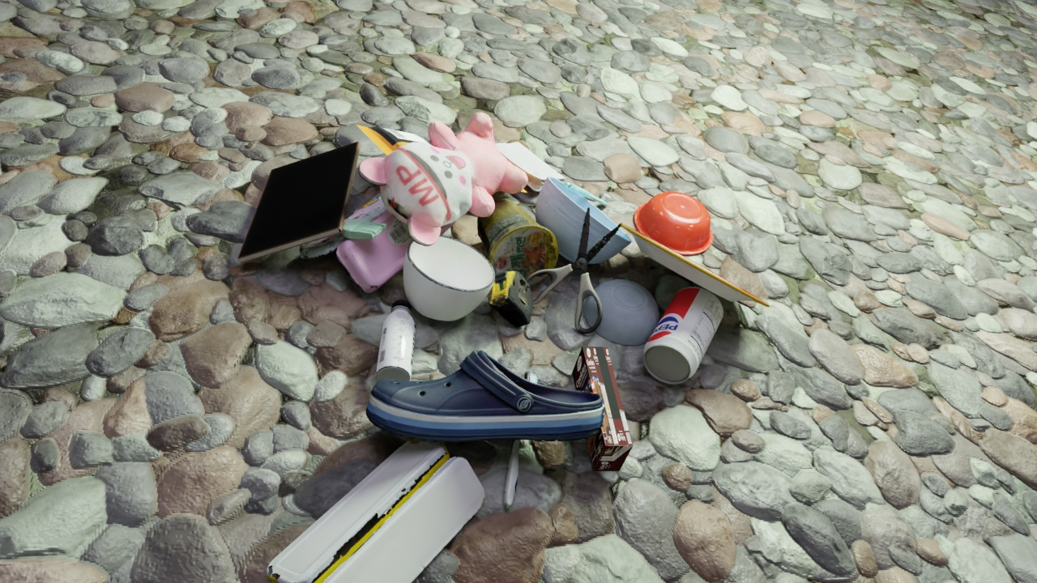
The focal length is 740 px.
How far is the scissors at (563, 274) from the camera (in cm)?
97.5
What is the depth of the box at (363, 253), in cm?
101.5
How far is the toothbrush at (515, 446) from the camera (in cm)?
83.9
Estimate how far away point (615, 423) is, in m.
0.852
